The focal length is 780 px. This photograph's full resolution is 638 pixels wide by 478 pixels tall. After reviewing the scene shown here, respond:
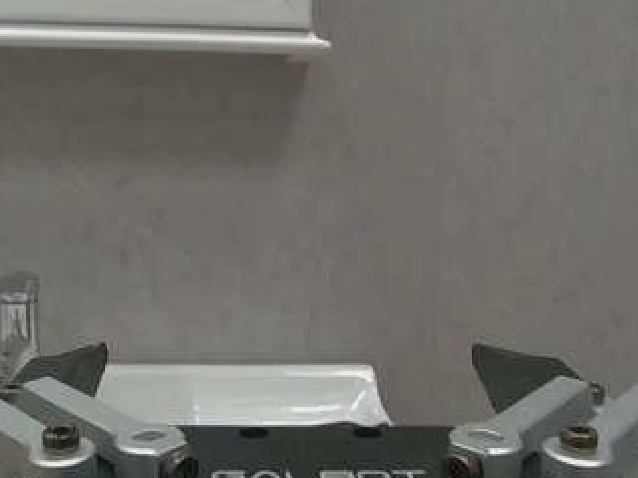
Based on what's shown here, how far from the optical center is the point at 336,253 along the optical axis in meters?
0.952

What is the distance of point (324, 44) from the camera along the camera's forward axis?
31.31 inches

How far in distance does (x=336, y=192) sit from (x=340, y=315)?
0.151 m

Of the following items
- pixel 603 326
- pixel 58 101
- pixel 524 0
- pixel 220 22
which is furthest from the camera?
pixel 603 326

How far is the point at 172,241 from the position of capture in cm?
91.5

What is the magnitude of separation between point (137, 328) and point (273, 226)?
0.205 m

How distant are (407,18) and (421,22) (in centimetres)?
1.8

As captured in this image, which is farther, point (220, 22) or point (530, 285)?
point (530, 285)

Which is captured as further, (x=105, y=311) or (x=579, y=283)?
(x=579, y=283)

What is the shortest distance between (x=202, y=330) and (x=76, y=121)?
0.957ft

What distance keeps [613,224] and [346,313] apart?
356mm

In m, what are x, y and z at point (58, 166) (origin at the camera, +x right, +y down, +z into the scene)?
(-0.304, -0.084, 0.879)

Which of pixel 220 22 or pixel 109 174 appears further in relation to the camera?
pixel 109 174

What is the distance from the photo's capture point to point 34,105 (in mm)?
863

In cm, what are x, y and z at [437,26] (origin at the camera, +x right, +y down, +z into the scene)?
(14.2, -25.6, 92.9)

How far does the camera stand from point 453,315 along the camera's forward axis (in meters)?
0.990

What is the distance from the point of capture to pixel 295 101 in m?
0.915

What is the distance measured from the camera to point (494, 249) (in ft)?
3.232

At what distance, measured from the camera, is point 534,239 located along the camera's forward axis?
0.992 meters

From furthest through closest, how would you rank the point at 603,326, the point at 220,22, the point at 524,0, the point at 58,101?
the point at 603,326 → the point at 524,0 → the point at 58,101 → the point at 220,22

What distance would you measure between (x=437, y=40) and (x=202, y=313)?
0.434 m

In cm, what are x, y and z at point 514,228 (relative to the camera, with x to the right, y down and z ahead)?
(24.1, -1.5, 98.5)

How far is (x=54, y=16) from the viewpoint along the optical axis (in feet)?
2.458
